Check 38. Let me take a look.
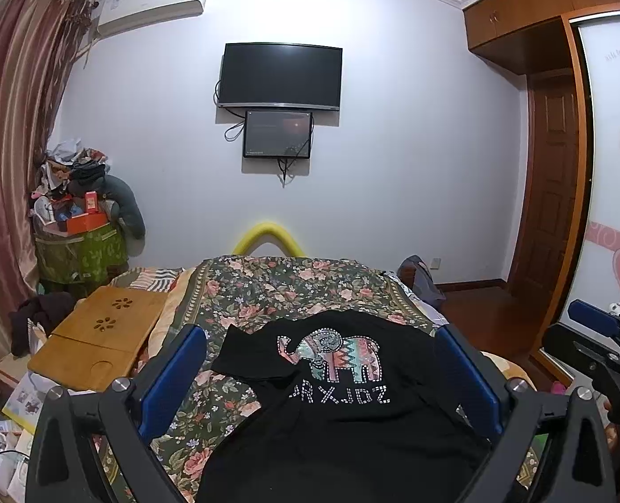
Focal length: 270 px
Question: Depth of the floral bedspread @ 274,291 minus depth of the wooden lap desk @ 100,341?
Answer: 0.30 m, approximately.

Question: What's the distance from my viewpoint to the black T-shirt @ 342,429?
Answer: Estimated at 0.31 m.

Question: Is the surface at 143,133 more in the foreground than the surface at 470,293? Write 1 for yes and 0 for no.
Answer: 1

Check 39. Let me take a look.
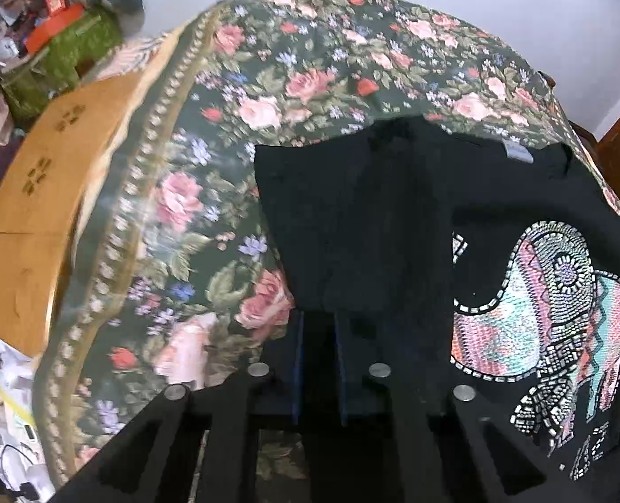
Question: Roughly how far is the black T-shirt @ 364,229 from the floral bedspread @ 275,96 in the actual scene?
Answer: Approximately 0.25 m.

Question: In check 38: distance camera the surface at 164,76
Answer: 1.32 m, roughly.

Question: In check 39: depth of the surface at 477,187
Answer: 0.14 m from the camera.

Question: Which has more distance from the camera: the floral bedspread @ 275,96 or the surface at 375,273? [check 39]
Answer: The more distant is the floral bedspread @ 275,96.

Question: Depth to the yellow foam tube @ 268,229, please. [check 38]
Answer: 1.71 m from the camera.

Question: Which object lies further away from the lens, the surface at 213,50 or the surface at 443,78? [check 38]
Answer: Probably the surface at 443,78.

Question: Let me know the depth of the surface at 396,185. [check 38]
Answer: Approximately 1.76 m.

